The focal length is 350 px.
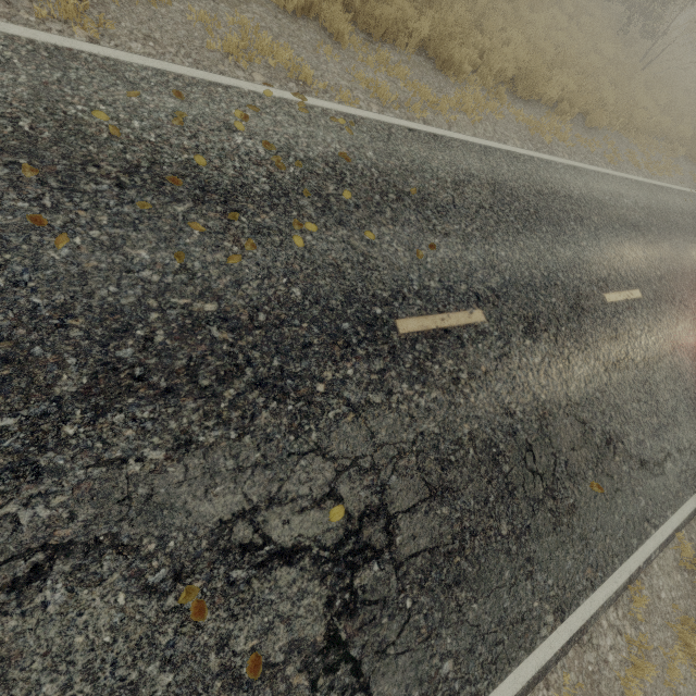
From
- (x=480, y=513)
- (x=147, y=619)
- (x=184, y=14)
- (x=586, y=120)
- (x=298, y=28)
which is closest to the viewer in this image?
(x=147, y=619)

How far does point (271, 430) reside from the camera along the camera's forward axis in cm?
302

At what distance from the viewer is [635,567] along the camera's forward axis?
4562 millimetres

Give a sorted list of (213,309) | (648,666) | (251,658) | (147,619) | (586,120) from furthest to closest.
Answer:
(586,120) > (648,666) > (213,309) > (251,658) > (147,619)

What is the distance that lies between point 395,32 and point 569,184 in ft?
16.1

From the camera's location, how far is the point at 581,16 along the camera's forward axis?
13914 millimetres

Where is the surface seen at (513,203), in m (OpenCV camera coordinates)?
(3.04, -2.64, 6.37)

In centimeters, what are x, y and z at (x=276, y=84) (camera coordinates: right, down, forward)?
(-102, -379, 500)

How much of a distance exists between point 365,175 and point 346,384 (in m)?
3.09

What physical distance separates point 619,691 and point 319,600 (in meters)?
4.02

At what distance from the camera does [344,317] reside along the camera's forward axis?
3.76 metres

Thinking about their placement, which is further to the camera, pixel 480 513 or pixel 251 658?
pixel 480 513

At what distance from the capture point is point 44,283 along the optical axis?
2.66m

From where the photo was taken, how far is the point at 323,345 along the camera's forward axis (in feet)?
11.6

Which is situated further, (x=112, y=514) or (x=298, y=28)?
(x=298, y=28)

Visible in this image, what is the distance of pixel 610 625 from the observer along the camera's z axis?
4.18 meters

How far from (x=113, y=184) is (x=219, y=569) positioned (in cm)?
341

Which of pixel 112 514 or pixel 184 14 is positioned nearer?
pixel 112 514

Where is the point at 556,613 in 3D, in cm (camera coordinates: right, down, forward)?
(225, 287, 376)

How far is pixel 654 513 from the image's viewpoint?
5.09 metres

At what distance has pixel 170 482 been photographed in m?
2.57

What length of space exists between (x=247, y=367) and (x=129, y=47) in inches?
165

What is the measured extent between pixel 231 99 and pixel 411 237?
2833mm
